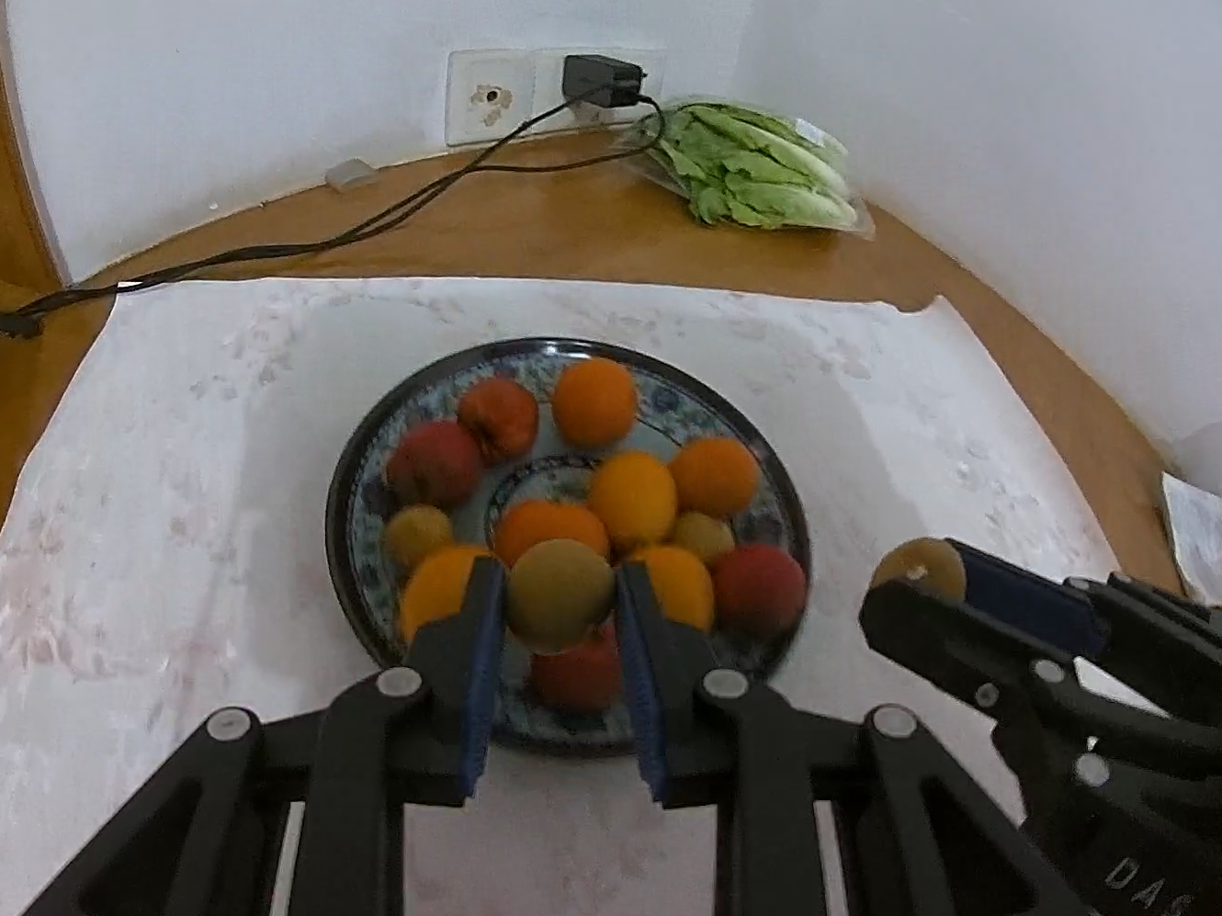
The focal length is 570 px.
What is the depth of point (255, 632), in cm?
16.2
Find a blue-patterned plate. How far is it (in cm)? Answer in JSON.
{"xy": [681, 410], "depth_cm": 24.2}
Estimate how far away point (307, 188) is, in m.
0.379
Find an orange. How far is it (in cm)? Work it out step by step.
Position in the image: (594, 397)
Edges: (586, 359), (603, 445)
Size in pixels = √((603 - 586)² + (445 - 359)²) = 88 px
Actual size ≈ 3.4 cm
Depth = focal length × actual size / size in pixels = 570 × 3.4 / 88 = 22.0 cm
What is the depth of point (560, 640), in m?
0.109
